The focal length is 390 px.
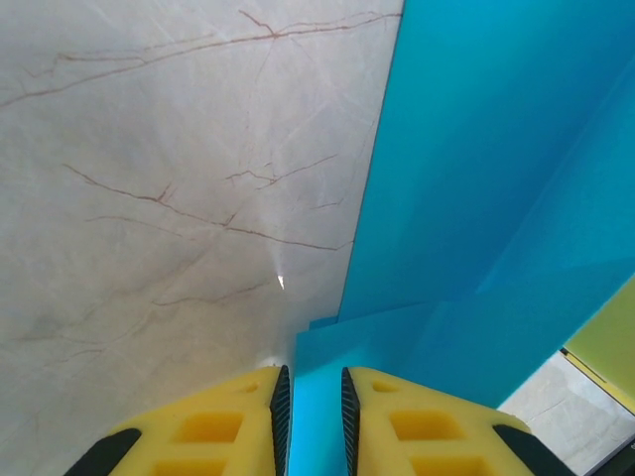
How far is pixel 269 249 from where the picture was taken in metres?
0.090

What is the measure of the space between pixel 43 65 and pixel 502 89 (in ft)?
0.362

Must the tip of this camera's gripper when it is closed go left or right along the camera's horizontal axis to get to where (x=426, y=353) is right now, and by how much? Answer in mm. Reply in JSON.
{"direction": "right", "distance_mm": 36}

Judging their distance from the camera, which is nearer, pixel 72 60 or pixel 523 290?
pixel 72 60

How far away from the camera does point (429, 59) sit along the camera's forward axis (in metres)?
0.096

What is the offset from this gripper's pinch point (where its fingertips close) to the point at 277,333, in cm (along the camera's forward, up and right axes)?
(0.6, 1.1, -1.0)

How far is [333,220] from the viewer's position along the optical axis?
97 millimetres

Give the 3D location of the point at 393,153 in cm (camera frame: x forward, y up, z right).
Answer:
(10.0, 2.2, 2.1)

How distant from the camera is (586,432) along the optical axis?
24.8 centimetres

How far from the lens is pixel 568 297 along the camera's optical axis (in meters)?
0.099

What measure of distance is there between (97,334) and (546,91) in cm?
13.9

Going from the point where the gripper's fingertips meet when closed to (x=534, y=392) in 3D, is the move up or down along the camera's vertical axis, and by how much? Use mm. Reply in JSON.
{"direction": "down", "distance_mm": 40}

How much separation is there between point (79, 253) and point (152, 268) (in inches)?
0.52

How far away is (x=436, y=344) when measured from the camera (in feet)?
0.409

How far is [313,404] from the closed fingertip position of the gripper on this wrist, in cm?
2.4

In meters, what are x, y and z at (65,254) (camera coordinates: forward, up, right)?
(0.070, -0.003, -0.044)

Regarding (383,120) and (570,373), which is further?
(570,373)

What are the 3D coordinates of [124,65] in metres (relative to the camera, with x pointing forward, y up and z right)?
(0.066, 0.030, -0.032)

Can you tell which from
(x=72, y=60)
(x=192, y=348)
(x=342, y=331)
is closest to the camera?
(x=72, y=60)

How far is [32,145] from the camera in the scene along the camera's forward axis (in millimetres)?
63

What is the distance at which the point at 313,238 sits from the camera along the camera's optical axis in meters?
0.096

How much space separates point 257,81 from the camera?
0.255 ft

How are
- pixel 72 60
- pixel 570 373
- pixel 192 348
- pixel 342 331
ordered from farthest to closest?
1. pixel 570 373
2. pixel 342 331
3. pixel 192 348
4. pixel 72 60

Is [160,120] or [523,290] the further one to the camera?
[523,290]

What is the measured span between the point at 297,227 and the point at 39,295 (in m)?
0.053

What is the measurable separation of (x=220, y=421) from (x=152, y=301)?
0.028 meters

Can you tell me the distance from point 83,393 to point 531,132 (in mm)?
139
